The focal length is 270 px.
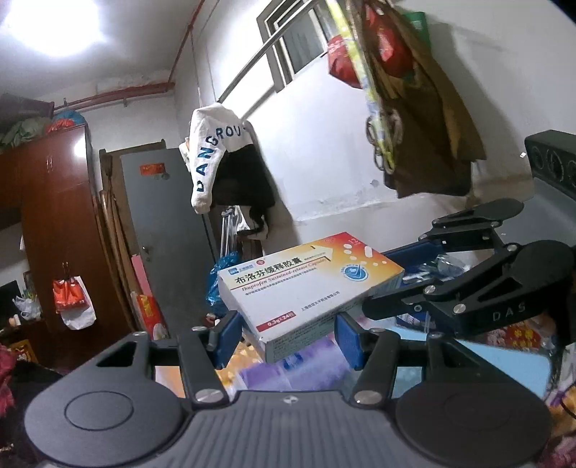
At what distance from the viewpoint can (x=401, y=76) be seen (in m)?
0.536

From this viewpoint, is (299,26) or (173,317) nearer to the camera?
(299,26)

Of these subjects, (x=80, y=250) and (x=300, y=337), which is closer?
(x=300, y=337)

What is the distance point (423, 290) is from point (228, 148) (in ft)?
4.687

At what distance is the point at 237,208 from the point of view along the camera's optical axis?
156.8cm

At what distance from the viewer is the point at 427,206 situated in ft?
2.551

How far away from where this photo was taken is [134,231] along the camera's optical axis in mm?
2312

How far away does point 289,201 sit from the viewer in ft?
4.568

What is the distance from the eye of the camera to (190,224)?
8.643ft

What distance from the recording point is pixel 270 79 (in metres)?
1.197

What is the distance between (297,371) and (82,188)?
243.1cm

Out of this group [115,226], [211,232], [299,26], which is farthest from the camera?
[211,232]

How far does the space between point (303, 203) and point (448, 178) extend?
0.833 m

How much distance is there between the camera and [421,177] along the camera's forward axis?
22.15 inches

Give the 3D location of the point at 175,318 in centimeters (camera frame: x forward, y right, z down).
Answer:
(249.5, -113.6, 65.3)

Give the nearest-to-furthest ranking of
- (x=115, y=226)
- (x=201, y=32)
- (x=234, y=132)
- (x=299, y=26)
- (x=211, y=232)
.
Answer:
1. (x=299, y=26)
2. (x=234, y=132)
3. (x=201, y=32)
4. (x=115, y=226)
5. (x=211, y=232)

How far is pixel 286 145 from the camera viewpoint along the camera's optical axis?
4.200ft

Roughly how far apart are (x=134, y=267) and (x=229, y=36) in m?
2.207

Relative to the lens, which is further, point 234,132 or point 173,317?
point 173,317

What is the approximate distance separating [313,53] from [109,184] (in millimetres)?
2374

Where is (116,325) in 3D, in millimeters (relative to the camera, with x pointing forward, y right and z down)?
(1923, -1482, 622)

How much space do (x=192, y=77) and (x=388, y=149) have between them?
7.680ft

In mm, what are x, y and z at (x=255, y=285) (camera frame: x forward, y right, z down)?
(164, -20, 19)
